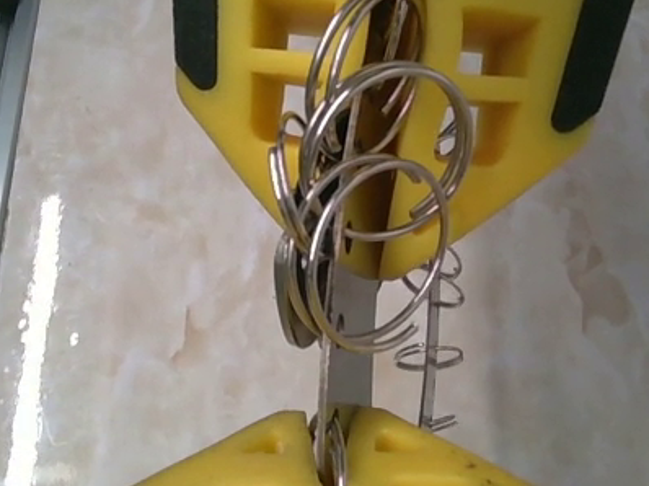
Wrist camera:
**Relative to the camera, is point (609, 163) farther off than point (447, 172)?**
yes

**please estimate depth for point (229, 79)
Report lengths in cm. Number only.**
8.5

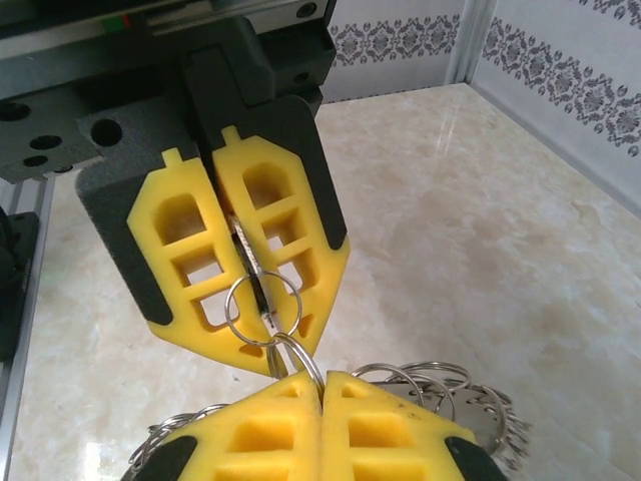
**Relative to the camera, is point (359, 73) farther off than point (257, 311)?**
yes

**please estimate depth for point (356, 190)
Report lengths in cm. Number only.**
52.6

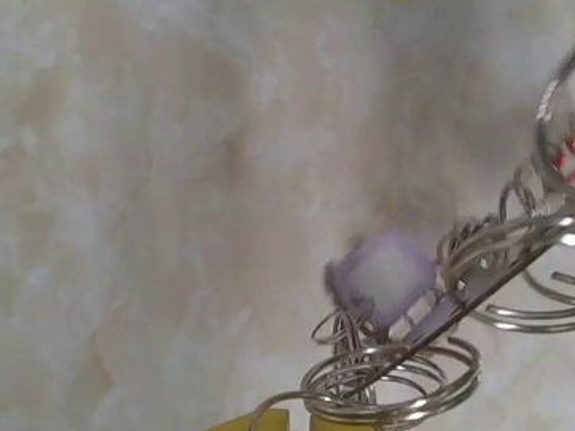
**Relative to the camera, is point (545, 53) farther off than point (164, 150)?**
no

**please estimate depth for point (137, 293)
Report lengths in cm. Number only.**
33.5

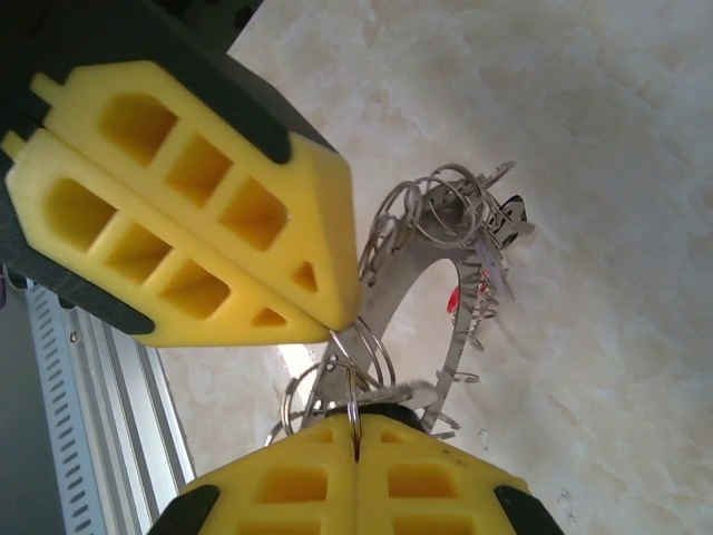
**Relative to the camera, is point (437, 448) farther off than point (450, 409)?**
no

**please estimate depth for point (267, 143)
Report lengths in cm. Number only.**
7.2

